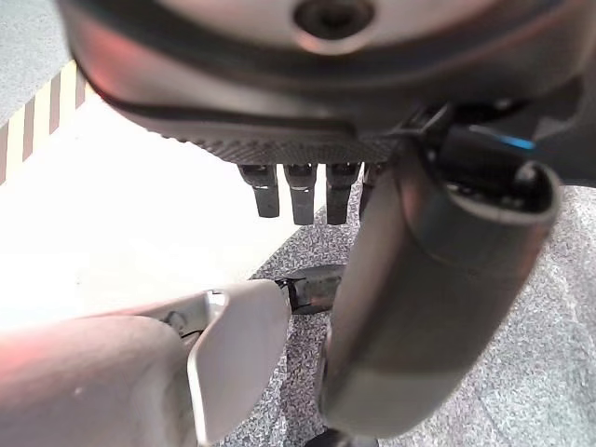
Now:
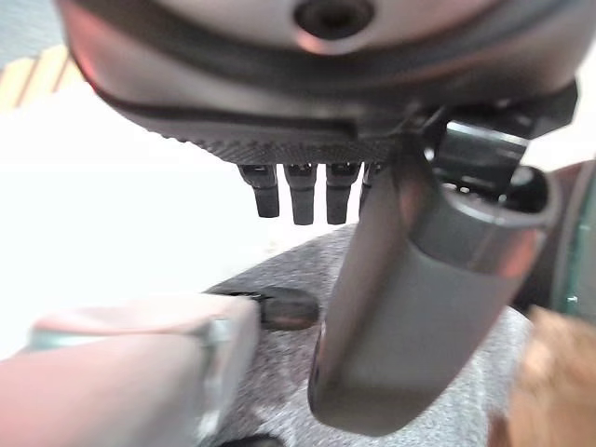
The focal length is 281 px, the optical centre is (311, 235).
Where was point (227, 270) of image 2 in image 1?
[253, 263]
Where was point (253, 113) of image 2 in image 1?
on the gripper
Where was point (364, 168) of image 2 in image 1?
on the gripper
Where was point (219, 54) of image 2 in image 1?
on the gripper
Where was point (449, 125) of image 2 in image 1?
moved
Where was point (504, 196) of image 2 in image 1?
on the gripper
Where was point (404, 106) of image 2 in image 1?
on the gripper
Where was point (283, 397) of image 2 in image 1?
hidden
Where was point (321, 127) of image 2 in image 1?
on the gripper
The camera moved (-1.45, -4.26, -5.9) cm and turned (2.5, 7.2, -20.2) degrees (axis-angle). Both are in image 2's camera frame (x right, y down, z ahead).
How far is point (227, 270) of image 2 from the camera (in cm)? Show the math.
Same point in image 1: (253, 263)
Lens distortion: small
With the camera's turn undone = (253, 263) rotated by (-2.5, -7.2, 20.2) degrees = (207, 247)
Disparity in y = 247 − 270 = -23 px
Pixels from centre = 247 − 235 = 12 px
Depth = (focal length × move down − pixels from centre × move ahead) ÷ disparity = (281 × (-4.26) − 12 × (-5.9)) ÷ (-23) = (-1197.06 − (-70.8)) ÷ (-23) = -1126.26 ÷ (-23) = 49.0 cm
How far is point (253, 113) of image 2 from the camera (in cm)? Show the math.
Same point in image 1: it moves with the camera, so can't triangulate
Depth by eye ≈ 5.5 cm
